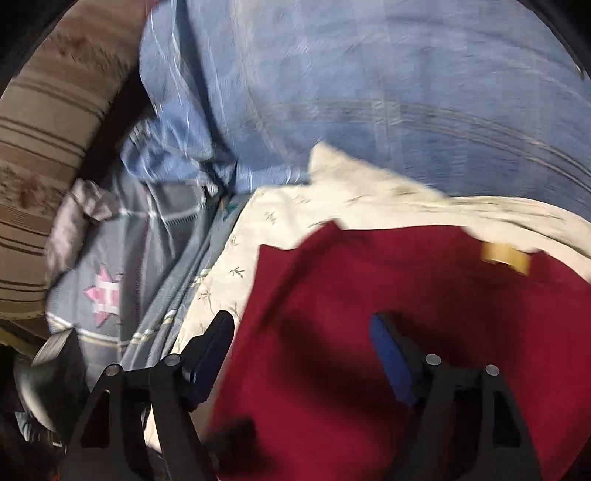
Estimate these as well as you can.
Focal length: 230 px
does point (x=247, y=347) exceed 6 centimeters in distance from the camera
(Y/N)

Y

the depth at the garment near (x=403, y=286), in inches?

approximately 5.5 inches

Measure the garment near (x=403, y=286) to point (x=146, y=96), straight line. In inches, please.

approximately 19.3 inches

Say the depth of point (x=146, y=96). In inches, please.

approximately 10.7 inches

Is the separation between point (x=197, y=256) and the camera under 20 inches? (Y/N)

Y

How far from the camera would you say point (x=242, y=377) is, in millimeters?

approximately 138 millimeters

